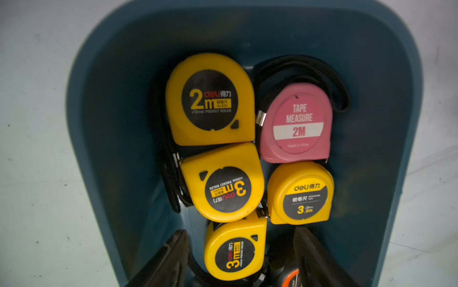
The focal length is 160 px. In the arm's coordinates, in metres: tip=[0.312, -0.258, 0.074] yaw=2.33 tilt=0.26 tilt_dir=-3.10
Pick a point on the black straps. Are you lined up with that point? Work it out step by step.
Black straps: at (170, 183)
Spot straight below the gripper: (228, 205)
Error right in the image ≈ -0.041 m
Error up in the image ≈ 0.016 m
Image right, in the arm's axes = (cos(yaw), sin(yaw)) = (cos(2.33), sin(2.33)) = (-0.688, 0.725)
Image up, in the arm's axes = (-sin(yaw), cos(yaw)) = (-0.725, -0.688)
Move = error right · image right + error up · image up = -0.041 · (-0.688, 0.725) + 0.016 · (-0.725, -0.688) = (0.017, -0.041) m
New position = tip + move = (0.312, -0.258) + (0.017, -0.041) = (0.329, -0.299) m
Length of the move = √(0.017² + (-0.041)²) = 0.044 m
Lined up (within 0.02 m)? 0.044 ≥ 0.02, so no
